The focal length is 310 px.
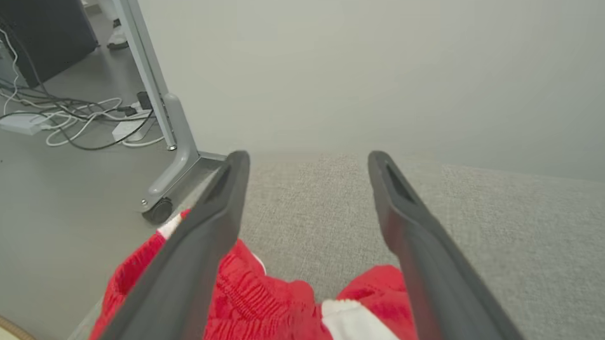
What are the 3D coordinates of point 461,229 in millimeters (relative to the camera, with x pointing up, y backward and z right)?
(-44, -225, 116)

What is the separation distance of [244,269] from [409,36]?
16.84 inches

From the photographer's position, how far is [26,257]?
2.442ft

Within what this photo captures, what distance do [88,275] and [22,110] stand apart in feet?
3.474

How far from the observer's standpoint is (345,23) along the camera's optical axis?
1.570 ft

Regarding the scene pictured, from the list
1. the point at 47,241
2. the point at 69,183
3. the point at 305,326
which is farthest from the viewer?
the point at 69,183

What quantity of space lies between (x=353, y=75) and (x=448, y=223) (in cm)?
36.4

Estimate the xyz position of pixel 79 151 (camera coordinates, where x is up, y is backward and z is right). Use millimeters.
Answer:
(63, -1049, -741)

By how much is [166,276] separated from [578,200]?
0.994 feet

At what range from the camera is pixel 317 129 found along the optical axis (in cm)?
63.6

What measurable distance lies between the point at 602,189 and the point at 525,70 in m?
0.252

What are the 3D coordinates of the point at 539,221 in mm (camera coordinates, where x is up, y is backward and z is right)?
(-39, -224, 177)

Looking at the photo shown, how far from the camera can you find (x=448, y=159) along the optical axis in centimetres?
57.2

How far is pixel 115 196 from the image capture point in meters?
0.865

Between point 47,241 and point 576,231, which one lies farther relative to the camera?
point 47,241

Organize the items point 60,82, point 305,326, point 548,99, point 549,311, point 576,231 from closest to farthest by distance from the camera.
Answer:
point 305,326, point 549,311, point 576,231, point 548,99, point 60,82

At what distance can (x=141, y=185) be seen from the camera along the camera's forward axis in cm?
88.8

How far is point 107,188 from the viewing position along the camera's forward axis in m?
0.898

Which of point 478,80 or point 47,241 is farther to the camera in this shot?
point 47,241

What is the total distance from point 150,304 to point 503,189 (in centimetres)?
27.8

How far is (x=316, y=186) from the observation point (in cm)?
28.8

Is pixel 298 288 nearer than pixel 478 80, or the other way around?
pixel 298 288

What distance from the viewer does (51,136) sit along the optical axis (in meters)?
1.137
